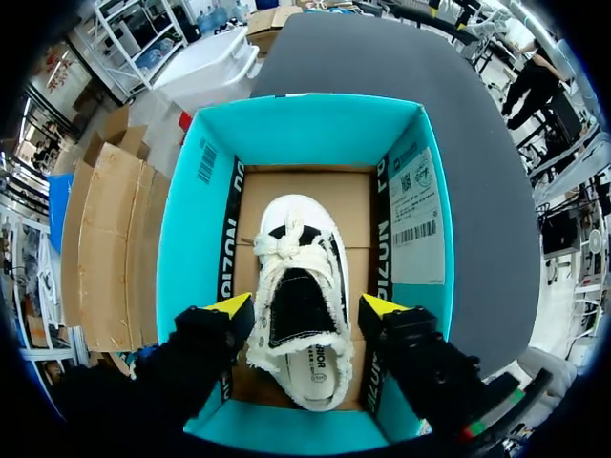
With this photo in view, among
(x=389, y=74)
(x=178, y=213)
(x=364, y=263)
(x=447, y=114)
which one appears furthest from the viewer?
(x=389, y=74)

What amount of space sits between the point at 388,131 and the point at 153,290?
577mm

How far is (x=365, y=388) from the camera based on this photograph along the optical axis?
21.4 cm

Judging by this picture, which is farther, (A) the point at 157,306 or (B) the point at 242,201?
(B) the point at 242,201

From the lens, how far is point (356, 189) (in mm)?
279

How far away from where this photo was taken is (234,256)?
0.854ft

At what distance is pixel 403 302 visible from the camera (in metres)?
0.170

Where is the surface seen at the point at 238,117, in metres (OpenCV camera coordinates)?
(-0.067, -0.104, 0.169)

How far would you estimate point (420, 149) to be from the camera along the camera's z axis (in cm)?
15.3

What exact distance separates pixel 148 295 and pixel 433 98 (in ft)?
2.688

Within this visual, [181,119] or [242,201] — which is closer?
[242,201]

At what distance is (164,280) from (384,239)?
0.757 ft

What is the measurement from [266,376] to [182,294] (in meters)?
0.193

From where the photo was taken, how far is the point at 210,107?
15.3cm

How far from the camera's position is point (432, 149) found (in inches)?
5.33

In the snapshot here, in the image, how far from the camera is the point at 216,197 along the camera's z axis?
0.663 ft

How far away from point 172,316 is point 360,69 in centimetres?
53.7

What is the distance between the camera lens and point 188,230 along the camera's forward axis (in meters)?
0.157

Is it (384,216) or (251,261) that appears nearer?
(384,216)

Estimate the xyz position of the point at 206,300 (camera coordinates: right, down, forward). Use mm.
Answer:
(-103, 77, 177)

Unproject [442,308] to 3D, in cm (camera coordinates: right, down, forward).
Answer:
(9.8, 6.2, 11.4)

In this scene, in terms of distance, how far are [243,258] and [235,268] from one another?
0.020 metres

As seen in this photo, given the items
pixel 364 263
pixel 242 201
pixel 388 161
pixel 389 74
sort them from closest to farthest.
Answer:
pixel 388 161
pixel 364 263
pixel 242 201
pixel 389 74
